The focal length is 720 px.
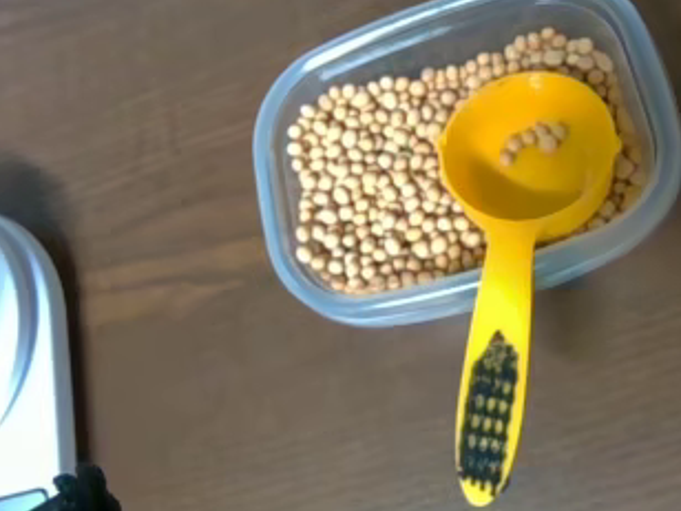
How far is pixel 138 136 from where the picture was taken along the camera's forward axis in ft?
1.379

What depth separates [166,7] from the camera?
1.426 feet

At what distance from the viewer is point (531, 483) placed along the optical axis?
29.1cm

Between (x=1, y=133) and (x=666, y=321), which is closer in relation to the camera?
(x=666, y=321)

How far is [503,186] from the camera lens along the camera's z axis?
0.273 m

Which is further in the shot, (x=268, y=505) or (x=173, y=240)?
(x=173, y=240)

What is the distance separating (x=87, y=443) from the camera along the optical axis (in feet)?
1.266

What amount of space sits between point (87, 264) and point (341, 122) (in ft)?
0.603

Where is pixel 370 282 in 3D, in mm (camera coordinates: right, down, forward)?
(12, 10, 274)

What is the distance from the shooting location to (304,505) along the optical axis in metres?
0.331

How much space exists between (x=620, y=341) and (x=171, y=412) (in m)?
0.219

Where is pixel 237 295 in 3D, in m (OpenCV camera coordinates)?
(-0.049, 0.020, 0.371)

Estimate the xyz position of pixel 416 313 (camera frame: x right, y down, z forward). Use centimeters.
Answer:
(2.8, 2.1, 25.9)

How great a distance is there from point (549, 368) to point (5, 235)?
0.286 m

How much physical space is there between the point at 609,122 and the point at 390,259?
9.7 centimetres

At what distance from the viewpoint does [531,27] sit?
0.918 feet

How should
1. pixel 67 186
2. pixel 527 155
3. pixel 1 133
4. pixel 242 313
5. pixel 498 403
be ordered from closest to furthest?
pixel 498 403, pixel 527 155, pixel 242 313, pixel 67 186, pixel 1 133

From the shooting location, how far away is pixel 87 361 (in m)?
0.398

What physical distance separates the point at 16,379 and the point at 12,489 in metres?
0.053

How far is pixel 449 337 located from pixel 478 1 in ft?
0.471

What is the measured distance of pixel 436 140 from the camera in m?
0.297

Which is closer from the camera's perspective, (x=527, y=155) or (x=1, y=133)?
(x=527, y=155)

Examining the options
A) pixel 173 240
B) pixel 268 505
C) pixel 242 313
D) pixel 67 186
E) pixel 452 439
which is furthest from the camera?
pixel 67 186
